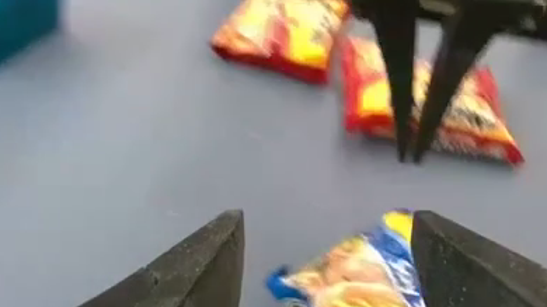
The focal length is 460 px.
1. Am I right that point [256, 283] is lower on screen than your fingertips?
yes
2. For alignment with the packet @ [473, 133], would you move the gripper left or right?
right
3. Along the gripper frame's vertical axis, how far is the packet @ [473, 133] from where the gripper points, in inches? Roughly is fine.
2 down
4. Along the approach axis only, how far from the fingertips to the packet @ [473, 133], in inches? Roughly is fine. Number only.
9
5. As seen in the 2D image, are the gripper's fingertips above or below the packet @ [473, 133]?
below
